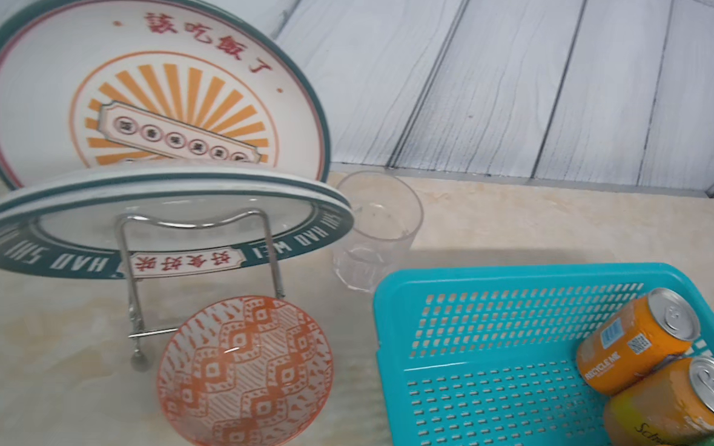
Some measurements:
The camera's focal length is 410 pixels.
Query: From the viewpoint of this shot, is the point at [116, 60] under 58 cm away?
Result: yes
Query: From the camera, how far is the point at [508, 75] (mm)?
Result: about 509 mm
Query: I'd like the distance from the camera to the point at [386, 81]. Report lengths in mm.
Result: about 494 mm
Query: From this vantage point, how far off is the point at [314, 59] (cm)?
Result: about 46.9 cm
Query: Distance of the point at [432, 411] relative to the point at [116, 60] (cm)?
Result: about 32.8 cm
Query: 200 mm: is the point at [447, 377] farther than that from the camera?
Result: yes
